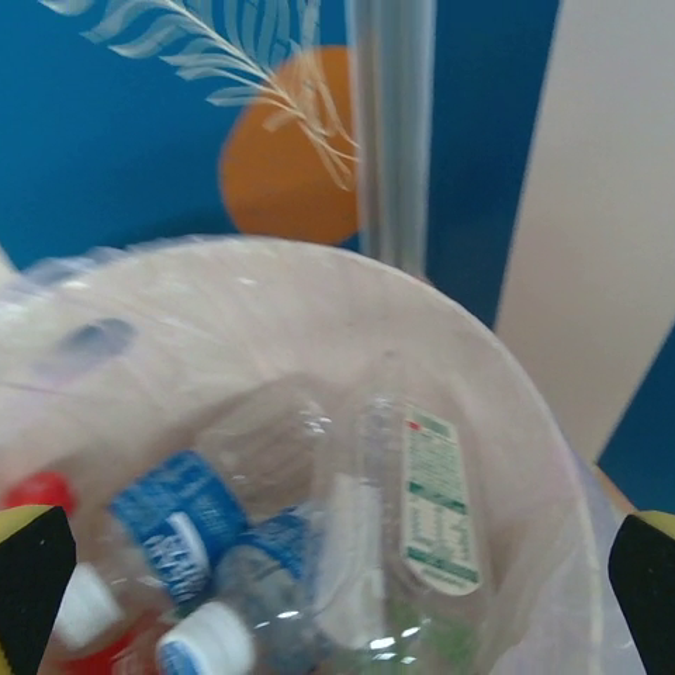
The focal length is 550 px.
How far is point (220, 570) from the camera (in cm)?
23.6
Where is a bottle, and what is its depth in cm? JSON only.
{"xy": [256, 625], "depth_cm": 21.1}
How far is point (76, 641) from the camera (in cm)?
22.8
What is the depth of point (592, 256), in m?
0.281
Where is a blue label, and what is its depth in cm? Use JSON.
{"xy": [182, 512], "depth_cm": 24.5}
